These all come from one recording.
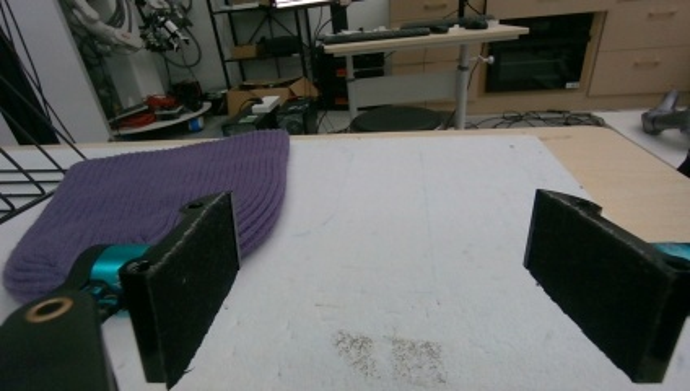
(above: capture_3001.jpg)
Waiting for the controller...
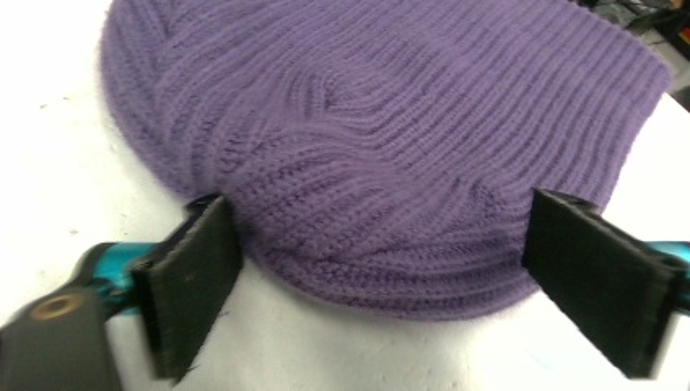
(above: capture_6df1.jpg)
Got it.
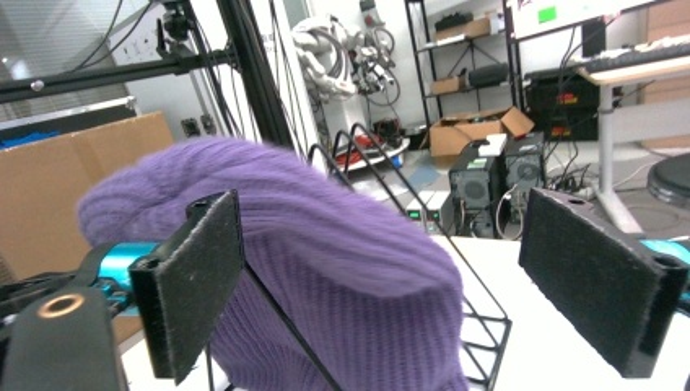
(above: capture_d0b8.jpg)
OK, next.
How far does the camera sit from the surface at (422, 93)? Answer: 2.90 meters.
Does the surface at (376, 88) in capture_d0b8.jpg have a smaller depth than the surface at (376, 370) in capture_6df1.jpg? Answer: No.
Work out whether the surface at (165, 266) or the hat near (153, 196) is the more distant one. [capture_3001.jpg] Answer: The hat near (153, 196).
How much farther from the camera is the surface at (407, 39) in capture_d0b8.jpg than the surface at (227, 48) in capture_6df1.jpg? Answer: 2.93 meters.
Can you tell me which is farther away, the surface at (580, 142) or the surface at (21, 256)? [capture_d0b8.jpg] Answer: The surface at (580, 142).
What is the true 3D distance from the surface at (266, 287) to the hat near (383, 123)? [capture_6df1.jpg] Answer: 0.07 meters.
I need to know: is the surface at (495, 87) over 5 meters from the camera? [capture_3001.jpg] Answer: No.
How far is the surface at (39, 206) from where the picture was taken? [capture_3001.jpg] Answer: 0.34 meters.
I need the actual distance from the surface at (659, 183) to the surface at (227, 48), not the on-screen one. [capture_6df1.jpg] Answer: 0.21 meters.
